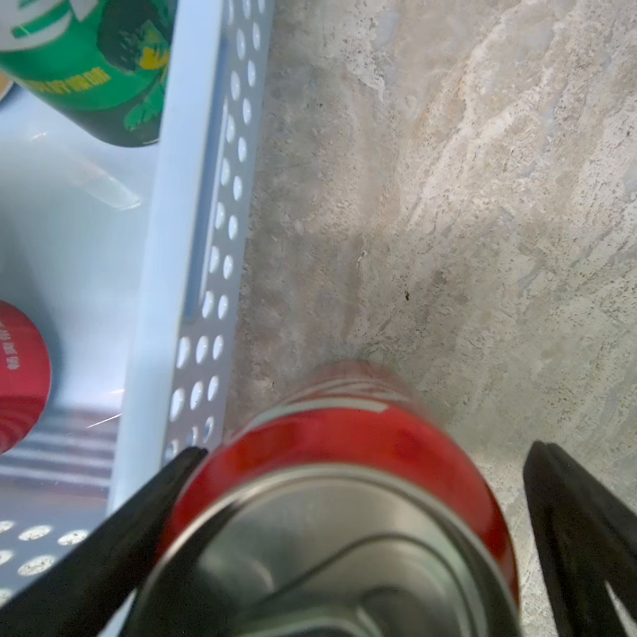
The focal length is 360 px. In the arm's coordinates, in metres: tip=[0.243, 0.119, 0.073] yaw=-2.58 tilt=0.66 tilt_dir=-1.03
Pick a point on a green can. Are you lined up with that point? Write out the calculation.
Green can: at (85, 51)
Going straight down, the gripper lands at: (360, 467)
Error right in the image ≈ -0.090 m
Error up in the image ≈ 0.127 m
Image right, in the arm's axes = (cos(yaw), sin(yaw)) = (cos(-2.58), sin(-2.58)) = (-0.846, -0.533)
Image up, in the arm's axes = (-sin(yaw), cos(yaw)) = (0.533, -0.846)
Move = error right × image right + error up × image up = -0.090 × (-0.846, -0.533) + 0.127 × (0.533, -0.846) = (0.144, -0.059) m
New position = tip + move = (0.243, 0.119) + (0.144, -0.059) = (0.387, 0.060) m
Length of the move = √(0.144² + (-0.059)²) = 0.156 m
Lined up (within 0.02 m)? 0.156 ≥ 0.02, so no
